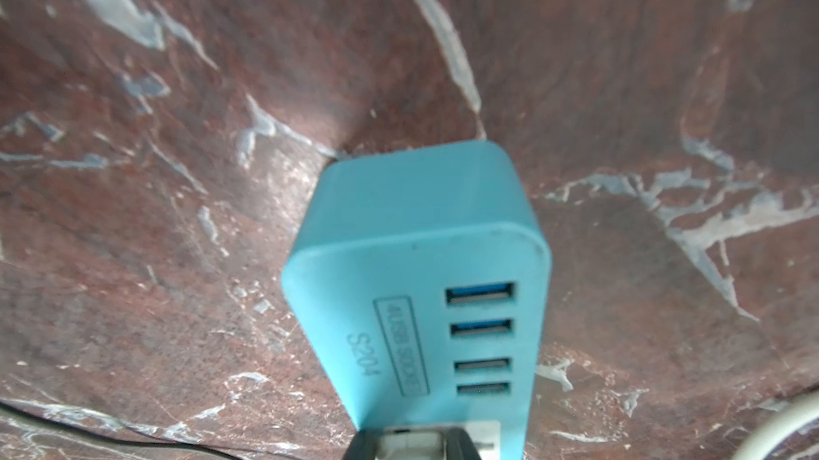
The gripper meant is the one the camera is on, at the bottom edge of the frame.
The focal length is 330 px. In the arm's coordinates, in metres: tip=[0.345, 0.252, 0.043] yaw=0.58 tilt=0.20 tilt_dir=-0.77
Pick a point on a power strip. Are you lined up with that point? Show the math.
Power strip: pixel (416, 274)
Going straight down, the gripper lands at: (412, 446)
Error right in the picture ~ 0.001 m
Error up in the picture ~ 0.062 m
Picture right, in the arm's axes = (cos(yaw), sin(yaw)) = (cos(0.58), sin(0.58)) = (0.836, 0.548)
Picture up, in the arm's axes = (-sin(yaw), cos(yaw)) = (-0.548, 0.836)
Move = error right * picture right + error up * picture up = 0.001 * (0.836, 0.548) + 0.062 * (-0.548, 0.836) = (-0.033, 0.052) m
Goal = tip + move = (0.345, 0.252) + (-0.033, 0.052) = (0.312, 0.304) m
Length of the move = sqrt((-0.033)**2 + 0.052**2) = 0.062 m
Lined up (within 0.02 m)? 0.062 >= 0.02, so no
